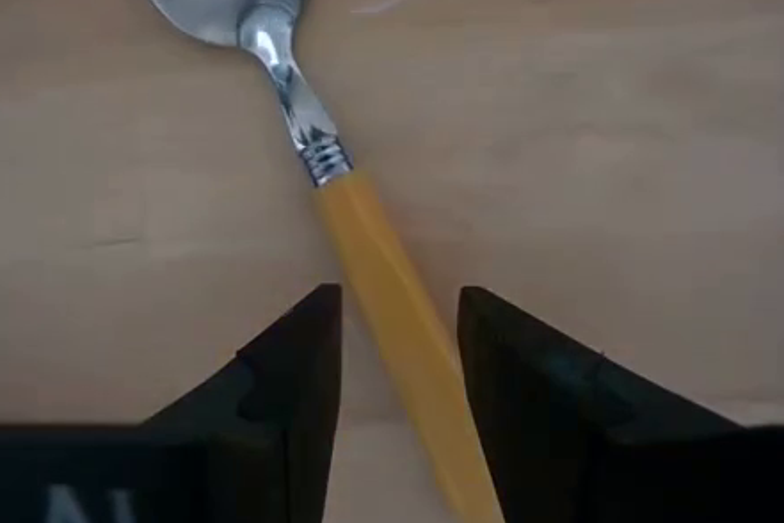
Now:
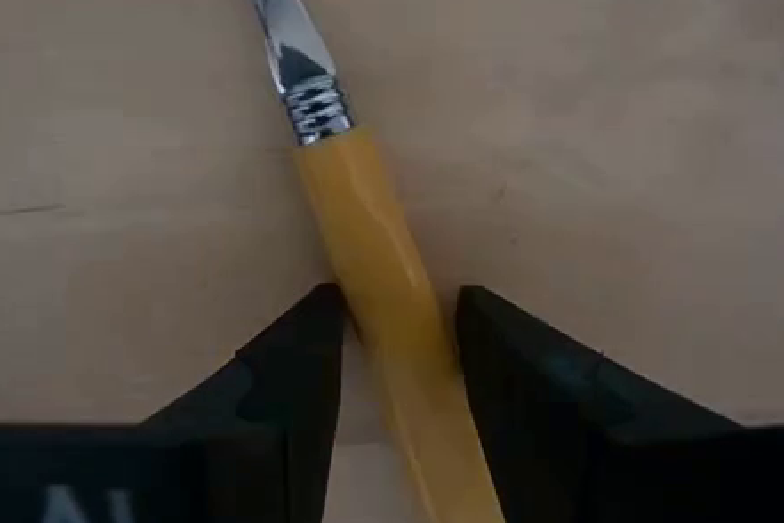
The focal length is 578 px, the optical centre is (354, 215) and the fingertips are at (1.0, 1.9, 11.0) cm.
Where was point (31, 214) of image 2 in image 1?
[123, 245]
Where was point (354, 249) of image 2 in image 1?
[362, 267]
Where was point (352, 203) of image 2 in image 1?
[358, 232]
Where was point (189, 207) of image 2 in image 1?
[239, 239]
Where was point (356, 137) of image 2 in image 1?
[356, 178]
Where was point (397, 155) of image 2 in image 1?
[395, 199]
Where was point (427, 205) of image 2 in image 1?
[421, 234]
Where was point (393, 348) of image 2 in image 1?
[398, 348]
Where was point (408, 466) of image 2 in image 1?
[423, 448]
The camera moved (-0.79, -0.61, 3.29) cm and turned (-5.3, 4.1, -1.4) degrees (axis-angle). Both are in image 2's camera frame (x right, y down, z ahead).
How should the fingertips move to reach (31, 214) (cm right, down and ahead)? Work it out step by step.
Match in image 1: (123, 245)
Lens distortion: small
Without the rotation = (123, 245) rotated by (5.3, -4.1, 1.4) degrees = (74, 185)
Parallax in x = 74 - 31 = 43 px
Pixels from centre = 74 - 354 = -280 px
Depth = (focal length × move right - pixels from centre × move ahead) / parallax = (578 × (-0.79) - (-280) × 3.29) / 43 = (-456.62 - (-921.2)) / 43 = 464.58 / 43 = 10.8 cm
Right of the camera = (x - centre x) × depth / focal length = (31 - 354) × 10.8 / 578 = -6.0 cm
Down from the camera = (y - centre y) × depth / focal length = (214 - 215) × 10.8 / 578 = 0.0 cm
From the fingertips = (right, down, depth) - fingertips = (-6.0, 0.0, 10.8) - (1.0, 1.9, 11.0) = (-7.0, -1.9, -0.2) cm
Would closing now pinch that exact spot? no
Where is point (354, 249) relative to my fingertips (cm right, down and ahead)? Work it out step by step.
Match in image 1: (362, 267)
Lens distortion: small
Without the rotation = (362, 267) rotated by (5.3, -4.1, 1.4) degrees = (320, 213)
Parallax in y = 213 - 249 = -36 px
Pixels from centre = 213 - 215 = -2 px
Depth = (focal length × move down - pixels from centre × move ahead) / parallax = (578 × (-0.61) - (-2) × 3.29) / (-36) = (-352.58 - (-6.58)) / (-36) = -346 / (-36) = 9.6 cm
Right of the camera = (x - centre x) × depth / focal length = (354 - 354) × 9.6 / 578 = 0.0 cm
Down from the camera = (y - centre y) × depth / focal length = (249 - 215) × 9.6 / 578 = 0.6 cm
From the fingertips = (right, down, depth) - fingertips = (0.0, 0.6, 9.6) - (1.0, 1.9, 11.0) = (-1.0, -1.3, -1.4) cm
Would closing now pinch that exact spot? maybe
